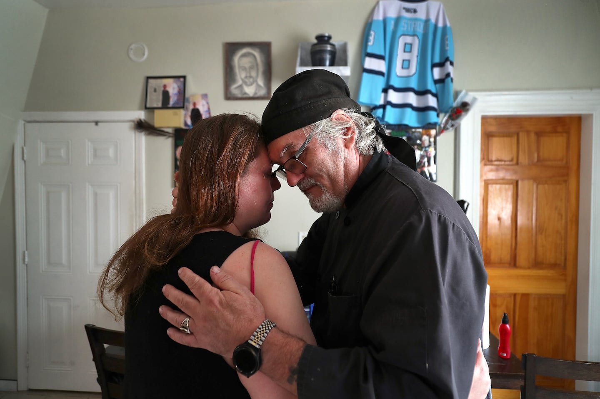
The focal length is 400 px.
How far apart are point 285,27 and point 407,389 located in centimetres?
309

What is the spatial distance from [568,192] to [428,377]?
3251mm

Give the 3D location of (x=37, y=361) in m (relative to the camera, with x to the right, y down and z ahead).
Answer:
(-2.38, 1.47, 3.60)

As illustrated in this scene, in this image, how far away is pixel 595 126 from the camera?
3100 millimetres

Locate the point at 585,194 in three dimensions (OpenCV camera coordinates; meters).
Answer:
(2.30, -0.04, 3.21)

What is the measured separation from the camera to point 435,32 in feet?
10.2

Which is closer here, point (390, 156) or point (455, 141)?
point (390, 156)

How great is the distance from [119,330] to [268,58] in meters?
2.73

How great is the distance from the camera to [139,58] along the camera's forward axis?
3.42m

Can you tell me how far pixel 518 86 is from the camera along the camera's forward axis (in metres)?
3.16

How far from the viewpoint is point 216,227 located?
40.2 inches

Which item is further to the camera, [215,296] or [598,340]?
[598,340]

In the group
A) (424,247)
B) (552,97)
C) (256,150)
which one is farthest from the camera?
(552,97)

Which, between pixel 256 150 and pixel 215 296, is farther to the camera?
pixel 256 150

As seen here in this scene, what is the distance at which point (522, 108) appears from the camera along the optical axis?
3133 millimetres

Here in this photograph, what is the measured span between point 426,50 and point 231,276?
9.39 ft

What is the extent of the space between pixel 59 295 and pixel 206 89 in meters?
2.26

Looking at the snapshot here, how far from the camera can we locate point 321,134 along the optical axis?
1.21m

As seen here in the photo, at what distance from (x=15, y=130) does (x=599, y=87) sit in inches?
193

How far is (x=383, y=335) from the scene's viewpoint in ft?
2.63

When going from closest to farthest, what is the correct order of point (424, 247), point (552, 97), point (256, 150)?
1. point (424, 247)
2. point (256, 150)
3. point (552, 97)

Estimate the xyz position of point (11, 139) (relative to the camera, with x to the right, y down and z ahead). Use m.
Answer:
(-2.56, -0.53, 3.53)

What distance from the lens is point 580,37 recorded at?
10.2 feet
